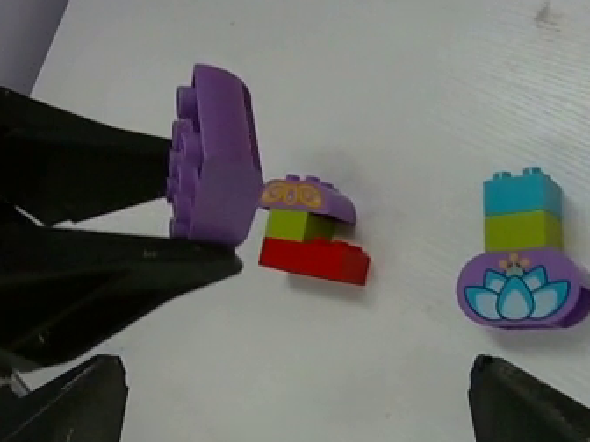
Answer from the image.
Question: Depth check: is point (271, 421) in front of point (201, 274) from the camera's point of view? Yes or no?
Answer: No

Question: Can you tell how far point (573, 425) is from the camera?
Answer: 9.8 cm

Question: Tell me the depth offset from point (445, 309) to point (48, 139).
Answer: -17.5 cm

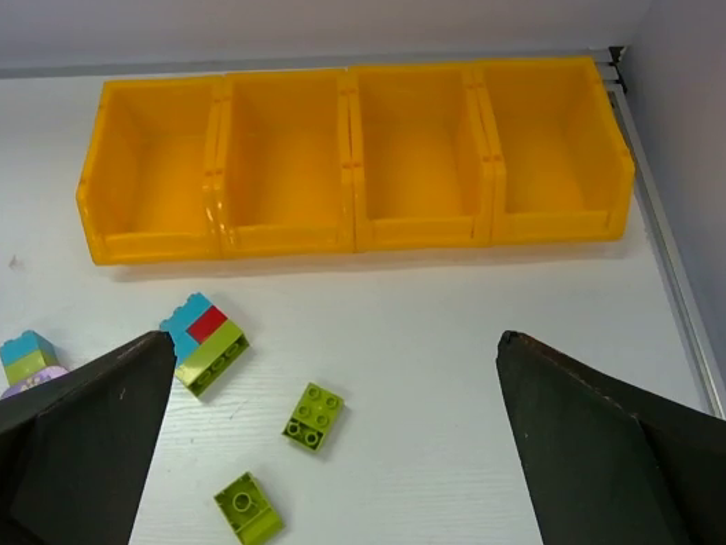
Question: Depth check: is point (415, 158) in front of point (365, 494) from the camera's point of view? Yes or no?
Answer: No

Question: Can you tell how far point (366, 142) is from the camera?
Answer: 57.2 cm

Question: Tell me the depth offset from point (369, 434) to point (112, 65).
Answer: 20.6 cm

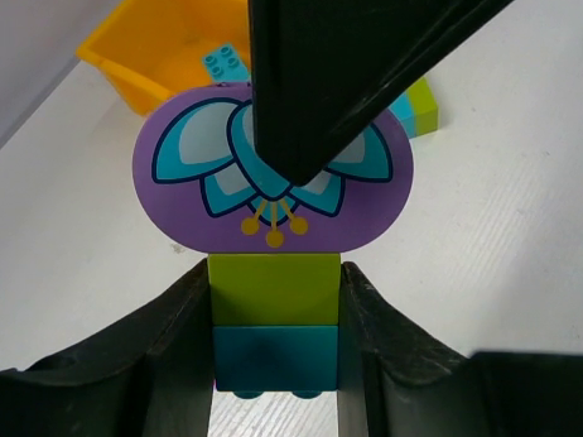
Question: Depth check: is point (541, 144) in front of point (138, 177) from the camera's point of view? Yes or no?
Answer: No

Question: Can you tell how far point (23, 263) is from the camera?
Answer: 45.5 cm

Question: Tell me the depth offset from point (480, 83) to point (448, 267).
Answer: -5.6 cm

